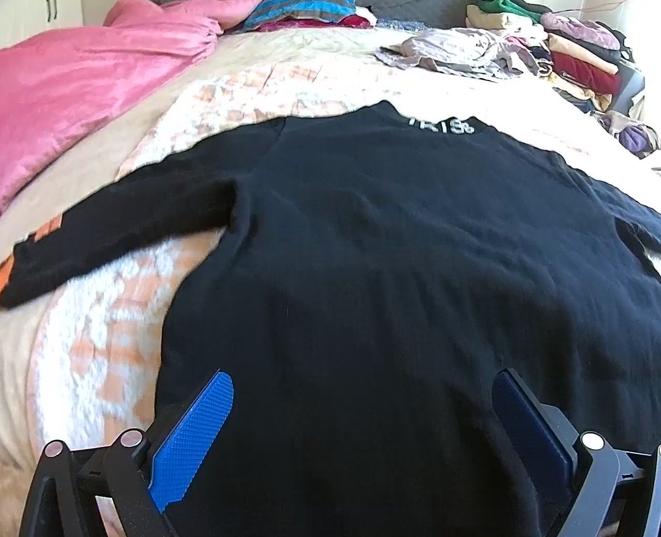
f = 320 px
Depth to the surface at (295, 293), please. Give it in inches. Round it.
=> The depth is 7 inches.
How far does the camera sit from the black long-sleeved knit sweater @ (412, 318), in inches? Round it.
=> About 7 inches from the camera.
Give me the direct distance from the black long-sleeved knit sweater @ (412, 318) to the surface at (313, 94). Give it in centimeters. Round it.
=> Approximately 42 centimeters.
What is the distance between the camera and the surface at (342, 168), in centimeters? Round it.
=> That's 28 centimeters.
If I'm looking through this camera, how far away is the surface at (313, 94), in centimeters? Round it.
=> It's about 45 centimeters away.
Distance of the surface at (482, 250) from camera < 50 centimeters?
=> yes
